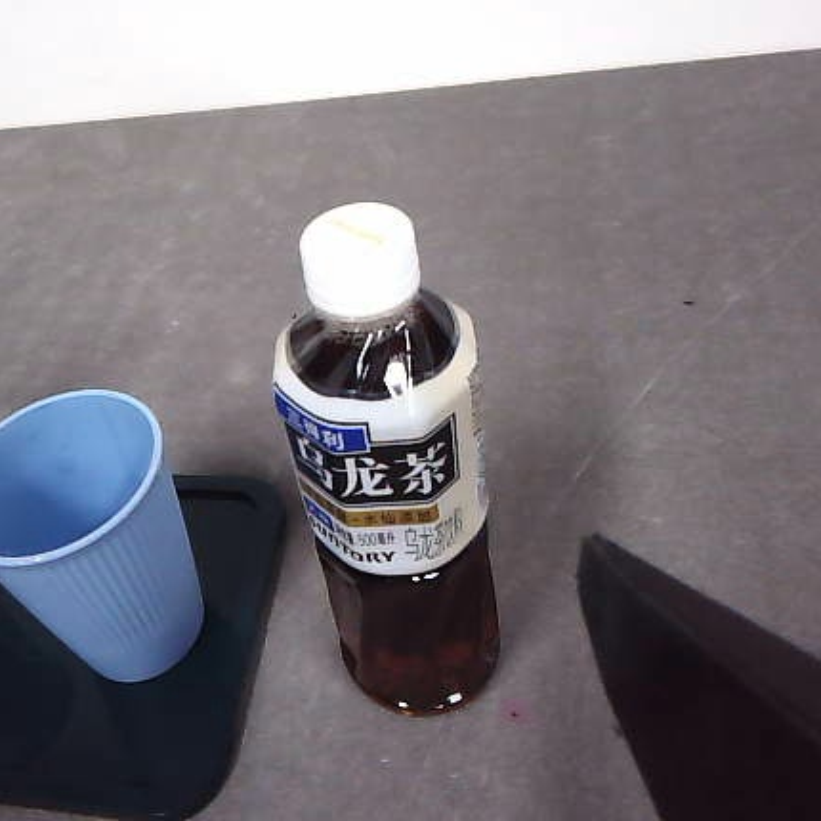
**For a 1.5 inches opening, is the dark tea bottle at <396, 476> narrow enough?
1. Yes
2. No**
2

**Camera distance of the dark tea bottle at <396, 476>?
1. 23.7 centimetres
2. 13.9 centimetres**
1

